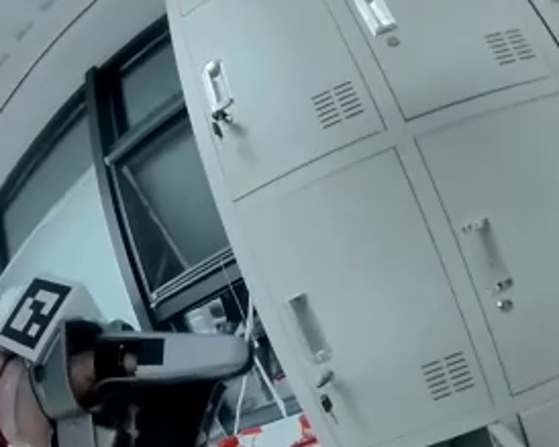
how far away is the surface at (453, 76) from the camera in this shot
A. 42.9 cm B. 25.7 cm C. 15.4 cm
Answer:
A.
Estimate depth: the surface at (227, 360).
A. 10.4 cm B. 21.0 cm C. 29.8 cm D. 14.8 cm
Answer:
B.
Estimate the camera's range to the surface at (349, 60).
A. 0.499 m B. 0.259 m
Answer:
A.
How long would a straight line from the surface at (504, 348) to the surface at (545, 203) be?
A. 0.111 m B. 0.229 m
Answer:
B.
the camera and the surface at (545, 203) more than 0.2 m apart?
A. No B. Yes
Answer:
B.
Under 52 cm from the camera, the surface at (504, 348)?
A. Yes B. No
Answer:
A.
